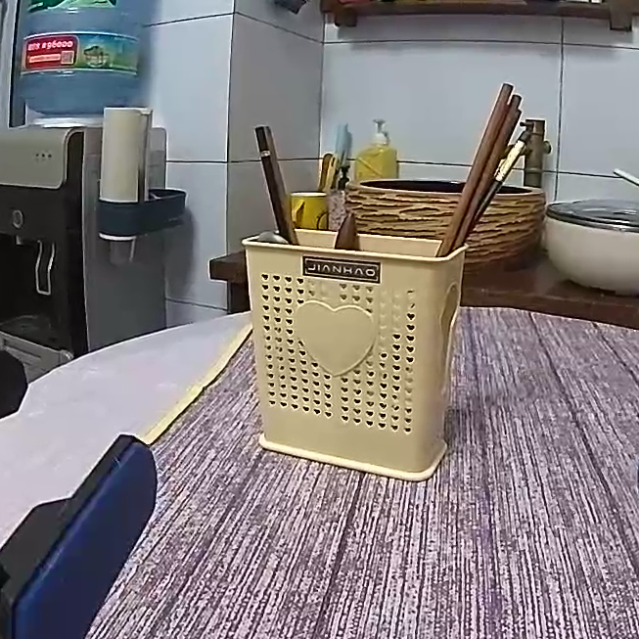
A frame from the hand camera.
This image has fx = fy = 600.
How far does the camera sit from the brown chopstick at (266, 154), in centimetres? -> approx. 44.1 centimetres
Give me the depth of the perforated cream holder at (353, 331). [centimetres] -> approx. 38.3 centimetres
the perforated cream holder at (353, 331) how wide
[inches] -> approx. 5.4 inches
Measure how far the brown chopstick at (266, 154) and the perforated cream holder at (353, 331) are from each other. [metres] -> approx. 0.155 metres
